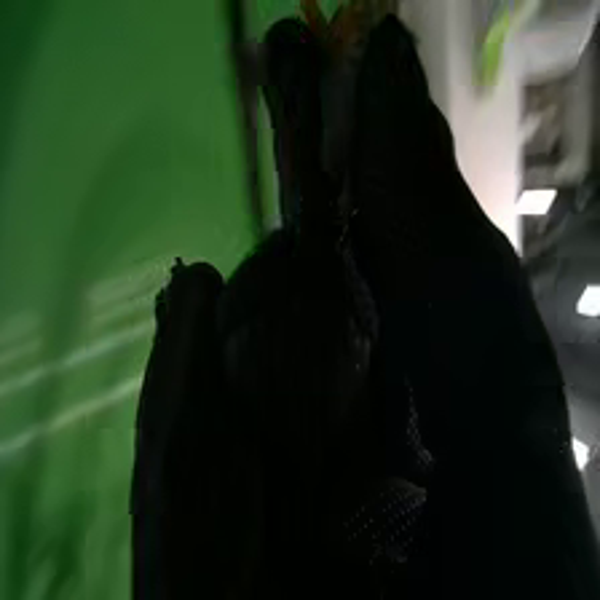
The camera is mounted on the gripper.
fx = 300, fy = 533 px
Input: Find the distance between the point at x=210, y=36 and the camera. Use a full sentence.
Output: The distance from the camera to the point at x=210, y=36 is 12.4 in.
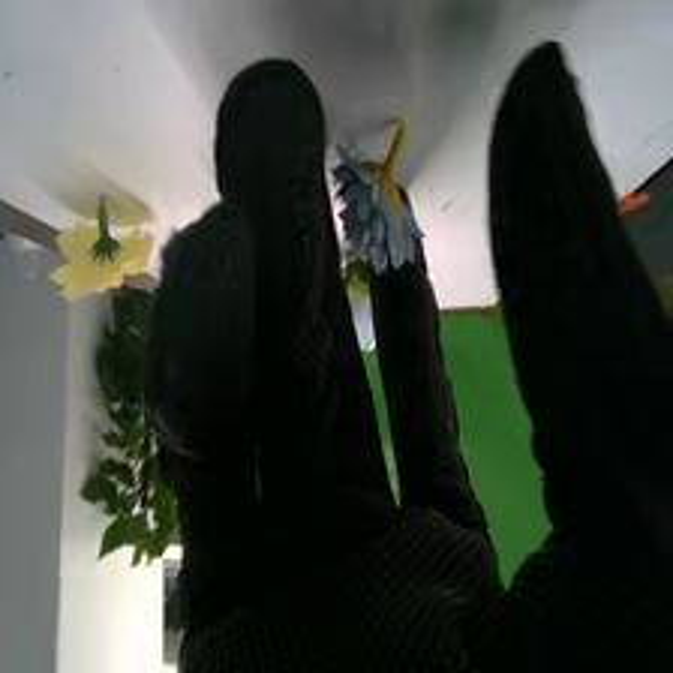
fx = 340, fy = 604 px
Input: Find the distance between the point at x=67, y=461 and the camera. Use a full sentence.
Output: The distance from the camera to the point at x=67, y=461 is 93.4 in.
